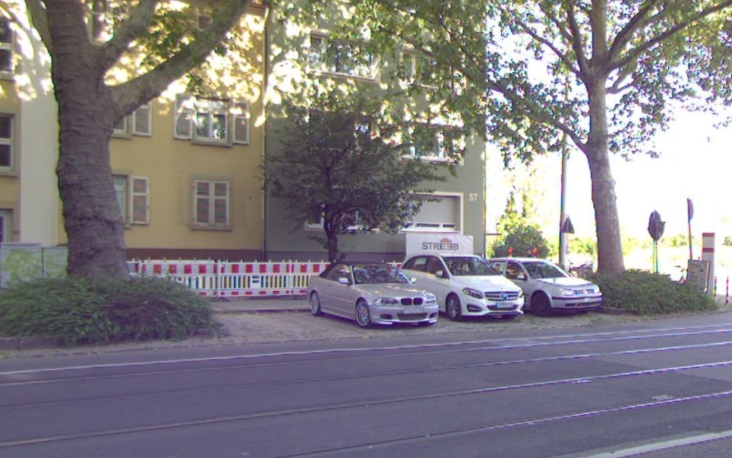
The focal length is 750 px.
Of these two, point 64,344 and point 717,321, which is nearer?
point 64,344

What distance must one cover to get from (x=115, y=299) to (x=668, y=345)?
944cm

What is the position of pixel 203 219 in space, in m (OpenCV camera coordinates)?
(-5.74, -0.33, 27.70)

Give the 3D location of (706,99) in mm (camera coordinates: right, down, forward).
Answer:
(11945, -4361, 25170)

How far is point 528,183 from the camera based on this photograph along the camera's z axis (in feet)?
208

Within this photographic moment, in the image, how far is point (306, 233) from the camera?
2903 cm

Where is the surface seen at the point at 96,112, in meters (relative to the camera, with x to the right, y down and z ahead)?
(-5.06, -2.12, 14.98)

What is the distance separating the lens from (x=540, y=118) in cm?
2104

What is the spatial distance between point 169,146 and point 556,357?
20347mm

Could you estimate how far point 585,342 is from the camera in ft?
36.9

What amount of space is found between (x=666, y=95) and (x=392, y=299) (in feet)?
47.4

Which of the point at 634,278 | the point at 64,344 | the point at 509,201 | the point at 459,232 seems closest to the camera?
the point at 64,344

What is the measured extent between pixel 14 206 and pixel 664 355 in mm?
21503

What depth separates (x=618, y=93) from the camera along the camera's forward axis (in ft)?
79.6

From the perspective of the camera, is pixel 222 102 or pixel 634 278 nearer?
pixel 634 278

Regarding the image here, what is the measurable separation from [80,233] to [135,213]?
40.0 ft

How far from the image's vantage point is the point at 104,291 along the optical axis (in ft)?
45.8

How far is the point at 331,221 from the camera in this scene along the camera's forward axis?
85.6 ft

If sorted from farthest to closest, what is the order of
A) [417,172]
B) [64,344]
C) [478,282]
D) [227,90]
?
1. [227,90]
2. [417,172]
3. [478,282]
4. [64,344]

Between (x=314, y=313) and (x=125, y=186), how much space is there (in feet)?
38.5

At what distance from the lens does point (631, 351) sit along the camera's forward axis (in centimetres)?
1024

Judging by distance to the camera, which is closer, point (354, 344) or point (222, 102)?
point (354, 344)

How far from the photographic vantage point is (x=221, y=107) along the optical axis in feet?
92.8
